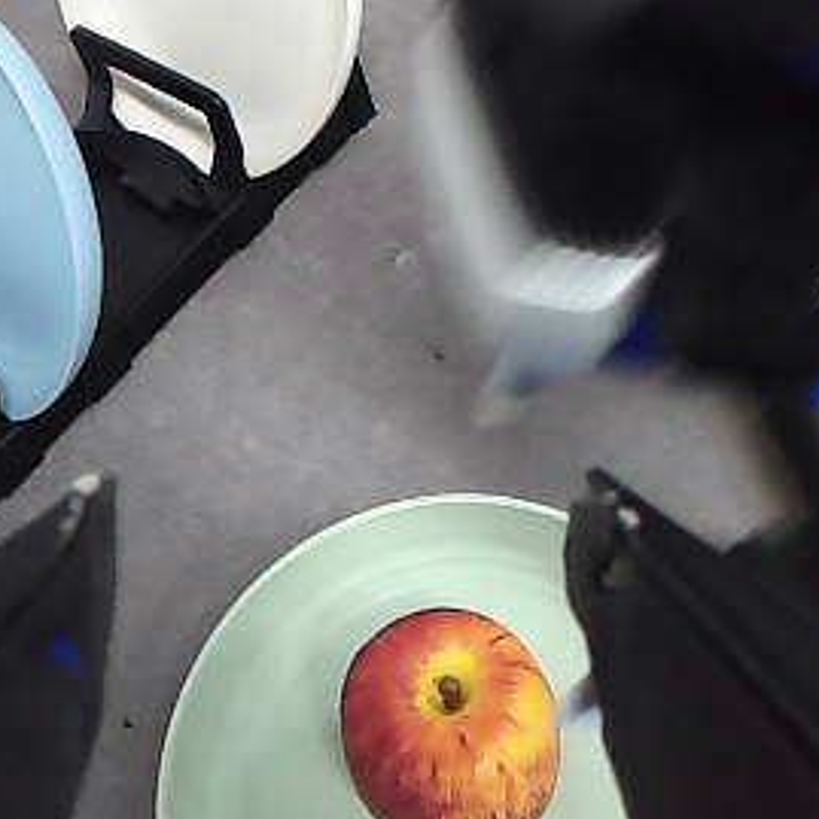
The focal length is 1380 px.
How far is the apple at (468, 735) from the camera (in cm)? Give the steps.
True size ~ 6.8 cm
Endpoints: (342, 735), (558, 735)
Size in pixels = 558 - 342 = 216 px
Distance from the camera = focal length * true size / size in pixels = 1380 * 6.8 / 216 = 43.4 cm
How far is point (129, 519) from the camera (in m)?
0.582
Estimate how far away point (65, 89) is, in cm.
76.0
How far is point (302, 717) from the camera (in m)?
0.508
